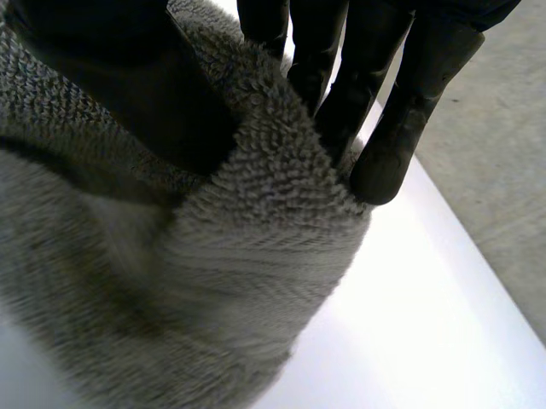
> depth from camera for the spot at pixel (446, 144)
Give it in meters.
approx. 0.548 m
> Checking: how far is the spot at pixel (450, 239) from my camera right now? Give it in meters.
approx. 0.440 m
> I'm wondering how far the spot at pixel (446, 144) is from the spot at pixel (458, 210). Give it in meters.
approx. 0.111 m
